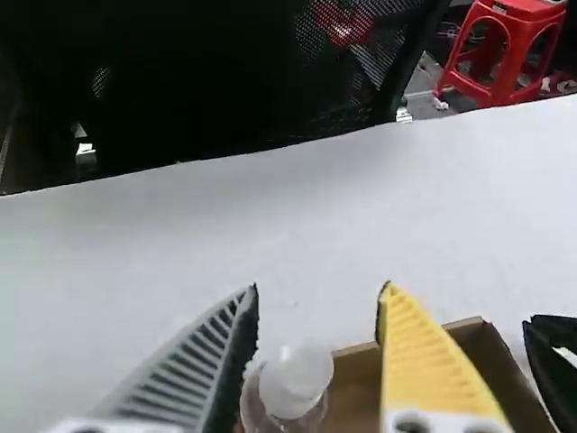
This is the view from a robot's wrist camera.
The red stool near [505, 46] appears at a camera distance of 1.30 m.
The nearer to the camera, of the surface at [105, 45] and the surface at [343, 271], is the surface at [343, 271].
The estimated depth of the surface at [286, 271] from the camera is 0.32 m.
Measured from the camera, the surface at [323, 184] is 0.37 m away.
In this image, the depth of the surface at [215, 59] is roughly 0.41 m.
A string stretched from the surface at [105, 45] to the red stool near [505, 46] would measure 1.31 m.
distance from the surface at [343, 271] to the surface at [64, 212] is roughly 0.24 m
